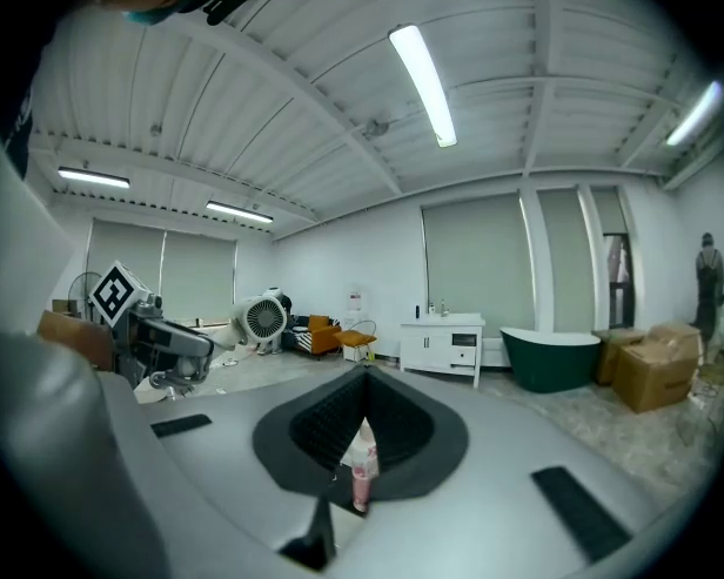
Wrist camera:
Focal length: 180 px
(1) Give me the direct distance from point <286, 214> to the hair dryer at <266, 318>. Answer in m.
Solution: 3.95 meters
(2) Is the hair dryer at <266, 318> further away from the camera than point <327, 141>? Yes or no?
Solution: no
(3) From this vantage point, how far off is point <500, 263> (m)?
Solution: 2.07 meters
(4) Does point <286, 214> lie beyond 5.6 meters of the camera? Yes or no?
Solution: no
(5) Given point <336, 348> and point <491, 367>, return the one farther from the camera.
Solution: point <336, 348>
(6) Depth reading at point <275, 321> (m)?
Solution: 0.26 meters
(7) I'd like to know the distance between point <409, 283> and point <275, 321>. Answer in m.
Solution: 2.55 meters
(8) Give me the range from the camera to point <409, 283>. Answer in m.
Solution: 2.66 meters
